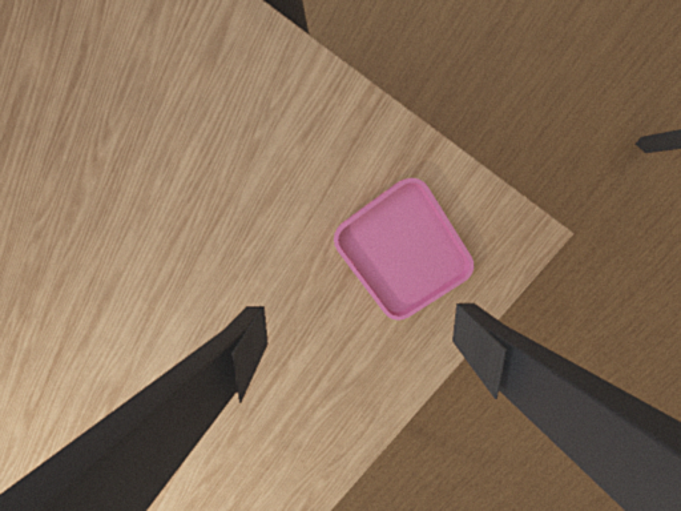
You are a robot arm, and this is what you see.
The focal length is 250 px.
whats the distance to the tray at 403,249 from the gripper fingers
I need it in mm. Return JSON.

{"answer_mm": 304}

Is the surface at 189,129 positioned to the left or right of the gripper in this frame? Return JSON.

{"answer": "left"}

does the gripper need to shift right to line up with the surface at 225,181
Return JSON.

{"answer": false}

Which way should you move, and how far in each direction, so you point directly at the surface at 182,198, in mm? Return JSON. Positive means right and down.

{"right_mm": -260, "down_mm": -52}

Wrist camera view: which way, up or down, to aim the gripper at the surface at 225,181? Return JSON.

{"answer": "up"}

How far does the hand have to reach forward to get level with the surface at 182,198, in mm? Return JSON.

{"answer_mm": 293}

find the forward offset of the surface at 189,129 from the fingertips along the tool axis
I need it in mm. Return JSON.

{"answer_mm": 295}

